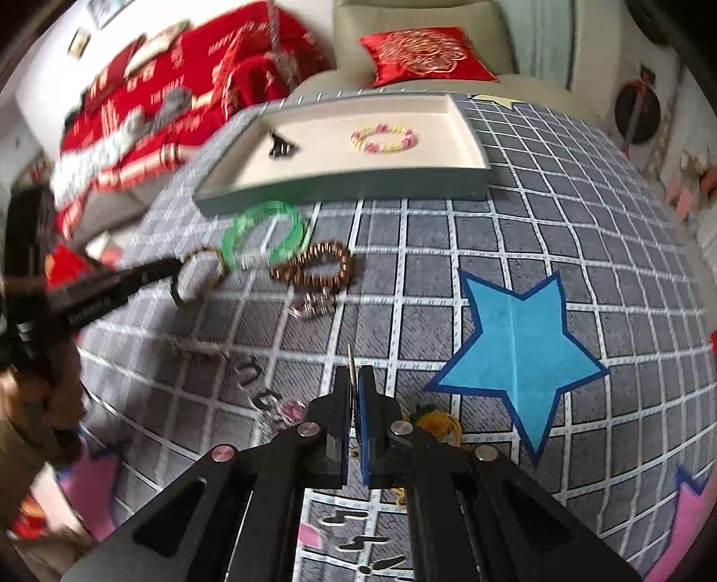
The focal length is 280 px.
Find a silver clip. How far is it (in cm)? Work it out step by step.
Location: (307, 305)
Edge pixels: (288, 309), (335, 299)
Size in pixels = sqrt((335 - 288)^2 + (309 - 299)^2) = 48 px
Physical size ≈ 3.4 cm
Depth = focal length * physical size / size in pixels = 280 * 3.4 / 48 = 19.8 cm
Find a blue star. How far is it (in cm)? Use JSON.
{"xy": [521, 354], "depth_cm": 14.7}
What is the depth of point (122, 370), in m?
0.195
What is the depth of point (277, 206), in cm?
23.7
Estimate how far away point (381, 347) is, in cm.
16.7
